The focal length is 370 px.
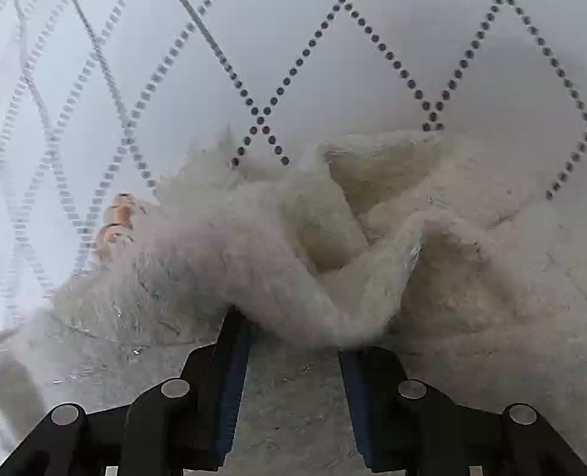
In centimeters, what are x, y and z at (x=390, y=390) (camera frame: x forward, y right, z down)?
(8.0, 2.3, 3.6)

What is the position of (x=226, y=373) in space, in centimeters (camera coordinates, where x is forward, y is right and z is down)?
(8.7, -1.7, 3.4)

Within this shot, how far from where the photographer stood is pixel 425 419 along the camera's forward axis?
6.9cm

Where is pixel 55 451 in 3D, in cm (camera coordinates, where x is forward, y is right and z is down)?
(5.5, -4.9, 4.5)

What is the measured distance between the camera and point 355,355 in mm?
95

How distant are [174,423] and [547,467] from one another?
0.080 metres

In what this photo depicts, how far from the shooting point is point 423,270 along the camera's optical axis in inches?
4.12

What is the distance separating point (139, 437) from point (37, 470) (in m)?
0.027

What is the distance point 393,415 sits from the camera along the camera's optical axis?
7.4 centimetres

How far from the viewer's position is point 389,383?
3.26 inches

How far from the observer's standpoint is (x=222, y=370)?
8.7cm

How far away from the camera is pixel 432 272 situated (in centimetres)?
10.4

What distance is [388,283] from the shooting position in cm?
9.9

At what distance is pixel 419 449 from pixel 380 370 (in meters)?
0.027

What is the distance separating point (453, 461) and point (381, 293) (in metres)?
0.050

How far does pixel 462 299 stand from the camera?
0.101m
